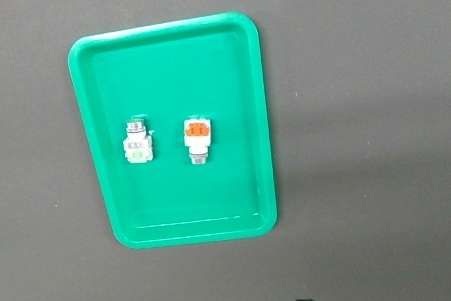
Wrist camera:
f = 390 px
For a 0.61 m opening, is the shallow green plastic tray narrow enough? (yes/no)
Yes
camera to the shallow green plastic tray distance pls
Use metres. Number only.
0.563
